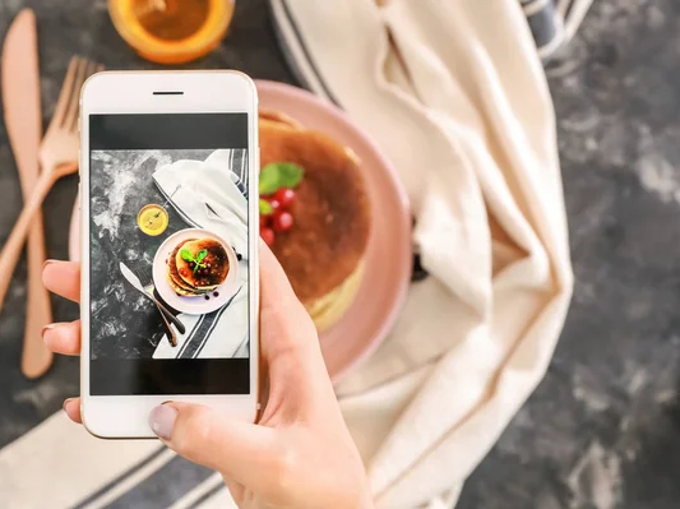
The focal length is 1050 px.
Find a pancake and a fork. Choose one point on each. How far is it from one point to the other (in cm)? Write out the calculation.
Pancake: pixel (320, 217), depth: about 56.0 cm
Fork: pixel (3, 268), depth: about 58.2 cm
Difference in the image plane: about 17.7 cm
Depth difference = 58.2 - 56.0 = 2.2 cm
Straight-line distance = sqrt(difference in the image plane^2 + depth difference^2) = sqrt(17.7^2 + 2.2^2) = 17.8 cm
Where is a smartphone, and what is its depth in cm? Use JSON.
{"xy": [169, 245], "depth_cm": 47.2}
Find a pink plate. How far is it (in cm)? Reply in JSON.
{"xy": [383, 231], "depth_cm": 58.4}
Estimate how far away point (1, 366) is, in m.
0.59
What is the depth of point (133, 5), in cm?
57.6
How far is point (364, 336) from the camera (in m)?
0.58
